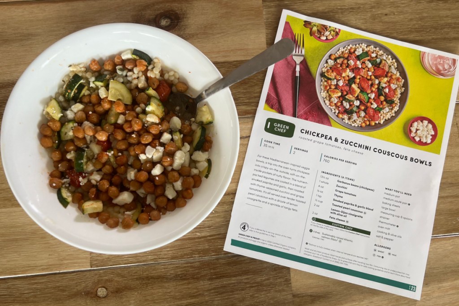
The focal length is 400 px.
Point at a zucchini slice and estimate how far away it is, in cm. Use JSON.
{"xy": [72, 86], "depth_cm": 42.5}
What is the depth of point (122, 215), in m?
0.429
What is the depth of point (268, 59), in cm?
38.5
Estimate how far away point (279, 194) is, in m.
0.488
